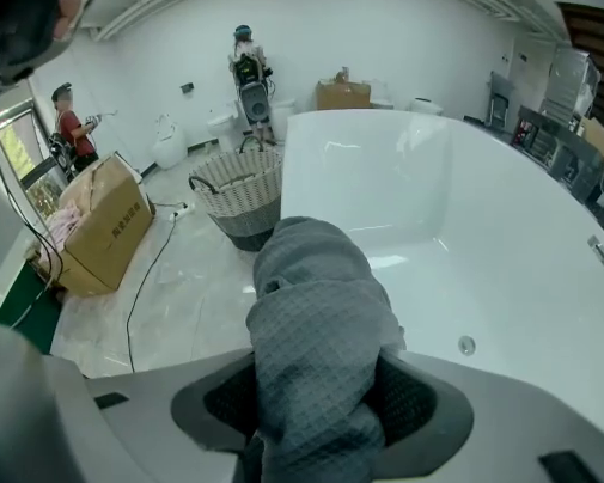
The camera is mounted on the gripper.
What's the depth of the spot at <182, 263> in this frame? Round it.

Looks like 95 centimeters.

From where this photo was taken, how far away is the spot at <429, 209>? Round it.

Roughly 67 centimeters.

Estimate the distance from the camera to the spot at <377, 175>. Round it.

Close to 63 centimeters.

Work out how far the spot at <444, 213> is from the spot at <322, 140>. Round it.

59 centimeters

Which of the spot at <268, 104> and the spot at <444, 213> is the camera farther from?

The spot at <268, 104>, by depth.

